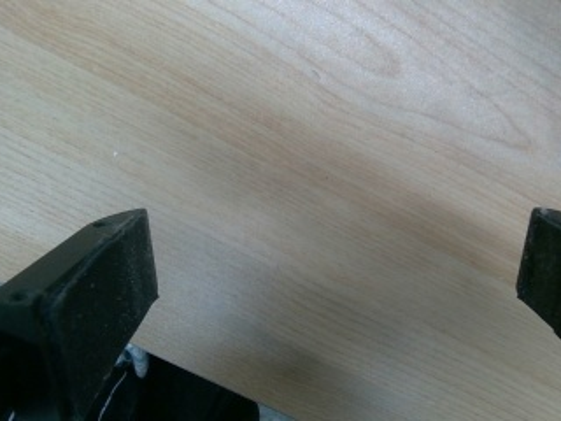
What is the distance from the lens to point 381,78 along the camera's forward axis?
11.4 cm

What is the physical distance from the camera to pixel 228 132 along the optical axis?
12.3 cm

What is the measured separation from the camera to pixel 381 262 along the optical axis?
0.408ft

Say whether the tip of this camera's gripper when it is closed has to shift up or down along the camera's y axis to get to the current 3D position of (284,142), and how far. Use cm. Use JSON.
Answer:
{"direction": "up", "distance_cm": 3.0}

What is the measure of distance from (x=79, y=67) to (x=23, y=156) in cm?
3.6

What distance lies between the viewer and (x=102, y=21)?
0.12 meters

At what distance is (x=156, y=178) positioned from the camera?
128 mm

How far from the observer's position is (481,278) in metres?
0.12

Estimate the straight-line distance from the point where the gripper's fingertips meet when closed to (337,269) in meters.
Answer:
0.02

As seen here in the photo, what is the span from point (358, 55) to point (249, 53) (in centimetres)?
3.3

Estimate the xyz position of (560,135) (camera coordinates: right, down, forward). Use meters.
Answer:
(0.087, -0.023, 0.110)

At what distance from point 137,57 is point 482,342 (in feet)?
0.48

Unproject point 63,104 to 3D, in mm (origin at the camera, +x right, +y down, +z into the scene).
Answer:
(-69, -34, 127)

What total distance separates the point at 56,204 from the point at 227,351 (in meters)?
0.08

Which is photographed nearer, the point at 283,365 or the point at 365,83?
the point at 365,83

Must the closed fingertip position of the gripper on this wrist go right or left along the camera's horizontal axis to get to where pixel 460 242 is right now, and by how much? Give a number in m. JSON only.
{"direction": "right", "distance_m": 0.040}

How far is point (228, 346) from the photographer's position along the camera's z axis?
0.14 m

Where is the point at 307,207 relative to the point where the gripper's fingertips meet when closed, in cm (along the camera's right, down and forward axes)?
(-1.0, -0.9, 1.3)

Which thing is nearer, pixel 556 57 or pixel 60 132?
pixel 556 57

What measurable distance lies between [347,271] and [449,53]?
7.5 cm

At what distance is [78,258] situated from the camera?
0.222 feet

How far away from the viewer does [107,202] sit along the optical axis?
0.434 ft

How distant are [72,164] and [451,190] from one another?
0.406ft

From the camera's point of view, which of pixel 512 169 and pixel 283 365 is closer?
pixel 512 169

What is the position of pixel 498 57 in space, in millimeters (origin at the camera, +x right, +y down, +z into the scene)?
(65, -46, 108)
